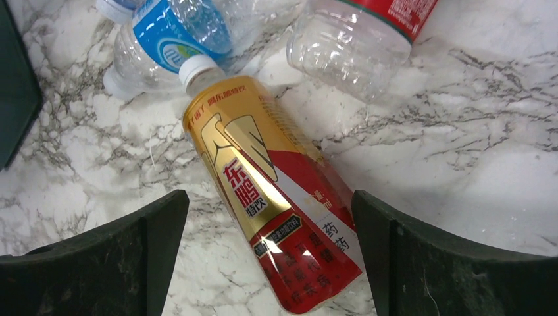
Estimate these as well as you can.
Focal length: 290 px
Q: In this picture, how far from the camera is point x=453, y=160?
A: 16.6 cm or so.
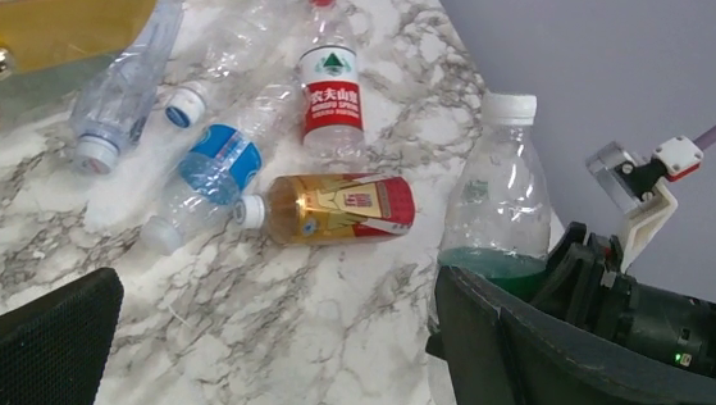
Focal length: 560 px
Q: In this picture, how far from the camera is point x=63, y=1?
A: 29.9 cm or so.
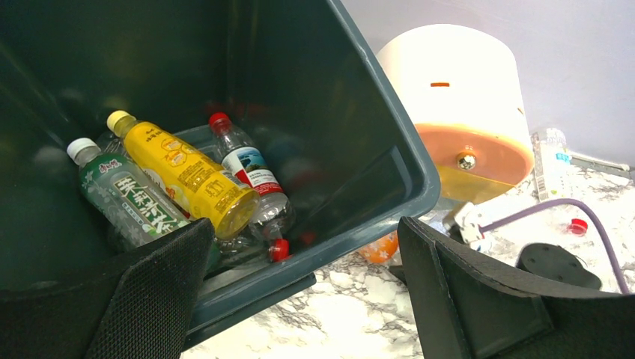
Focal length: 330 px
Q: In this picture, how far from the camera is point x=575, y=51?
A: 51.6 cm or so.
